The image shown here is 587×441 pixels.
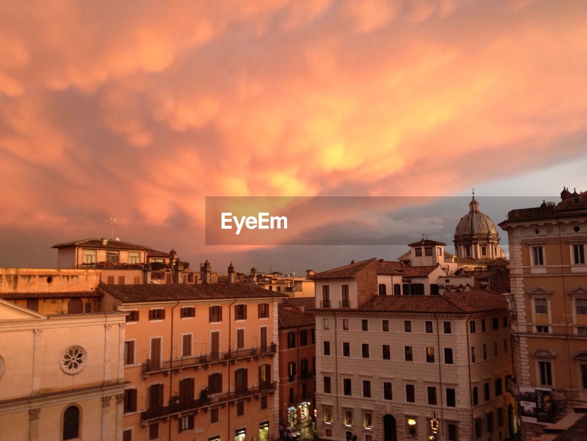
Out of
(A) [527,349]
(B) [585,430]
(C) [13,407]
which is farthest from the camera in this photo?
(A) [527,349]

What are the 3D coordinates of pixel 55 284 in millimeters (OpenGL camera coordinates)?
(-16957, -4554, -34281)

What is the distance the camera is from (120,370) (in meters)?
33.7

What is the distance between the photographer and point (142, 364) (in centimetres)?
3525

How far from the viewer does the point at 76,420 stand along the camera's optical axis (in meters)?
31.5

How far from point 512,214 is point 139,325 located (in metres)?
28.7

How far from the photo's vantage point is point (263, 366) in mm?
43938

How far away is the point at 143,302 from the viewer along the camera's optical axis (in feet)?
117

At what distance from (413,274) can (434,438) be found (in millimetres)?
18047

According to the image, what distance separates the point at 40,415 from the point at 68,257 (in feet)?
56.7

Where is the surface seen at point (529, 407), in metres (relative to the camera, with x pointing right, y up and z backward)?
(16.57, -13.10, -33.75)

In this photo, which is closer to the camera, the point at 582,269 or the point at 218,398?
the point at 582,269

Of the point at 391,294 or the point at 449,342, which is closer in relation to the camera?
the point at 449,342

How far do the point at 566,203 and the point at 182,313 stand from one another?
98.2 feet

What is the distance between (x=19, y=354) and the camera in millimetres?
29375

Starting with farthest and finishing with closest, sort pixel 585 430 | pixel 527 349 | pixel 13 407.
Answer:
pixel 527 349, pixel 13 407, pixel 585 430

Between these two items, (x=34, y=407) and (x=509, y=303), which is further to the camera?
(x=509, y=303)

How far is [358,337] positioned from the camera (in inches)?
1682

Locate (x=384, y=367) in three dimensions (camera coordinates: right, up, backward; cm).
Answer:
(780, -1249, -4106)

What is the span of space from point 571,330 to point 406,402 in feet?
46.0

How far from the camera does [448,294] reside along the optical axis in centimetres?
4188

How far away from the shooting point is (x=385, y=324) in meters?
41.6

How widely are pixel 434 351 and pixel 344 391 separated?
9045mm
